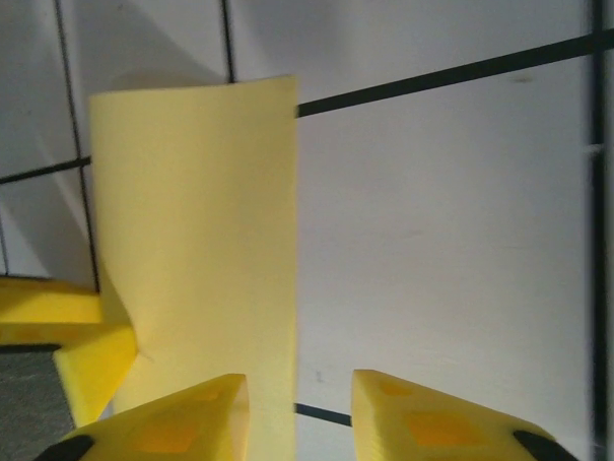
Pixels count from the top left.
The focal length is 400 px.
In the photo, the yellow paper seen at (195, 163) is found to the left of the gripper.
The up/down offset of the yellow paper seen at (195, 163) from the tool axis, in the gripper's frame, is 32 millimetres up.
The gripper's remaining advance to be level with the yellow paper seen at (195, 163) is 81 millimetres.
